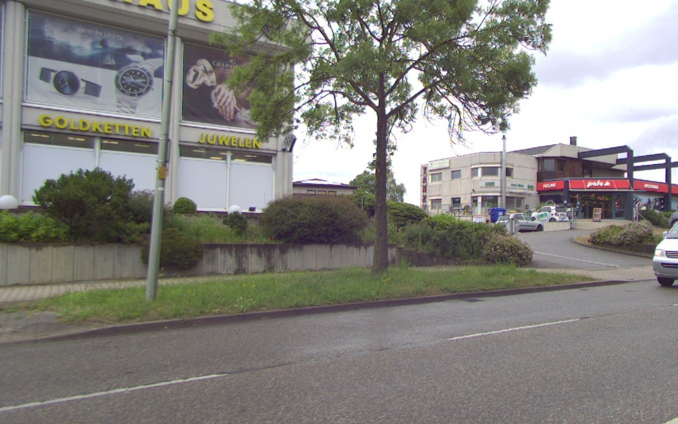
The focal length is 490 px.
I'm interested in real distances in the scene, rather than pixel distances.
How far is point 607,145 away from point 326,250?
4162 cm

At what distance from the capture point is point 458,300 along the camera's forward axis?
10449mm

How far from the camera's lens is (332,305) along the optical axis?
31.6ft

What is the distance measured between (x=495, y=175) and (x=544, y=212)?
35.4 ft

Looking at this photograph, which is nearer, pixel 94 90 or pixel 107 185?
pixel 107 185

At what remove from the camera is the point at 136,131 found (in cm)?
2026

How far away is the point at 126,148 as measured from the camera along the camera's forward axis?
2422 centimetres

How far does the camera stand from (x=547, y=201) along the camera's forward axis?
41.4 metres

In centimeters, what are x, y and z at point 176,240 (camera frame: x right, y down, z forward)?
(-483, 81, 1518)

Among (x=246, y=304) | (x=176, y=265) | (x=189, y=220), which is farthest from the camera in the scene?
(x=189, y=220)

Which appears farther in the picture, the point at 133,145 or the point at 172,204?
the point at 133,145

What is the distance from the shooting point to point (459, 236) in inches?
776

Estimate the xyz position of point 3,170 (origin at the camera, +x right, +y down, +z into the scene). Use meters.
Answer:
(-11.64, -1.39, 18.05)

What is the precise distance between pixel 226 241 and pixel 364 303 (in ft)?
25.5

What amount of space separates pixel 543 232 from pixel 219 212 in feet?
66.2

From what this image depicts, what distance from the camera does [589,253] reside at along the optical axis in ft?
69.7

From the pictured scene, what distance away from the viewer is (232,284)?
1047 centimetres

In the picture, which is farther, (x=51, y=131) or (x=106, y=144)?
(x=106, y=144)

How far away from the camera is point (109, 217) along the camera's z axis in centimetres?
1419

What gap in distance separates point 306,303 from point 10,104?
14.8 m

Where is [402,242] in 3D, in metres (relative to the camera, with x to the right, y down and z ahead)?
(2.58, 1.16, 19.65)

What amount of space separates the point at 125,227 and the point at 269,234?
4.57m

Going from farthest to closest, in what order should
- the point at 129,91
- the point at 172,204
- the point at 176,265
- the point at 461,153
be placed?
the point at 461,153, the point at 129,91, the point at 172,204, the point at 176,265
